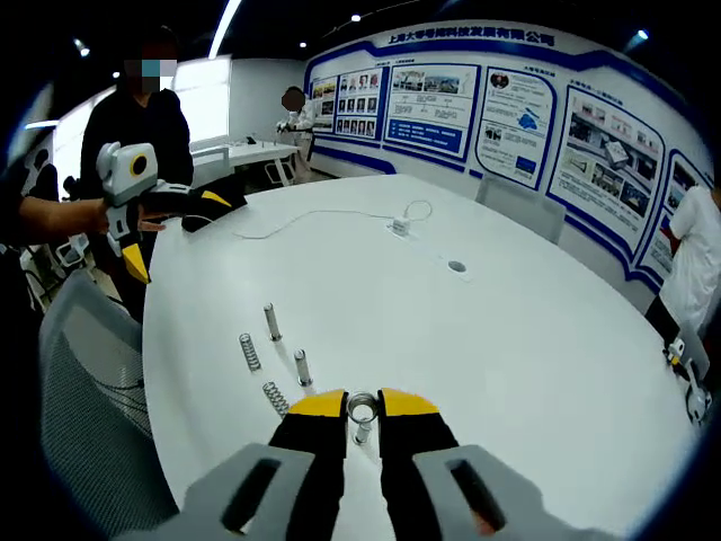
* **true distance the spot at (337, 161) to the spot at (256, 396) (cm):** 393
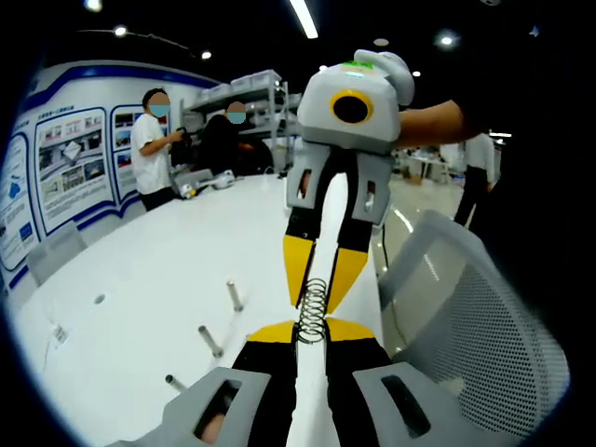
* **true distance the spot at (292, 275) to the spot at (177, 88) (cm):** 320
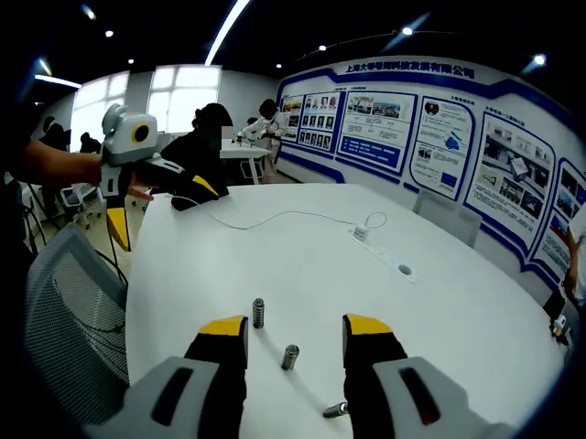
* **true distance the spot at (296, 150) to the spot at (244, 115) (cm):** 162
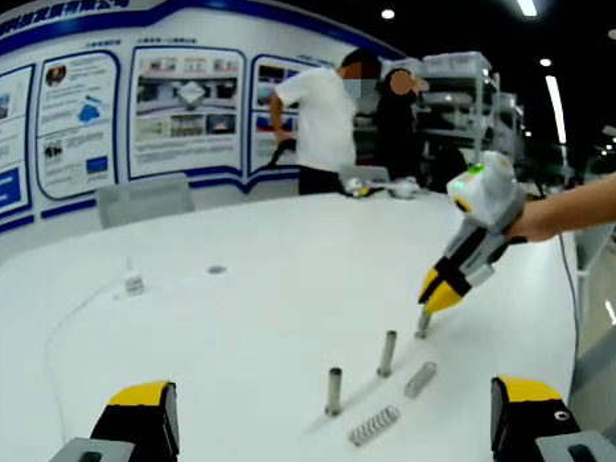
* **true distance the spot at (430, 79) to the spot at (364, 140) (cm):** 103
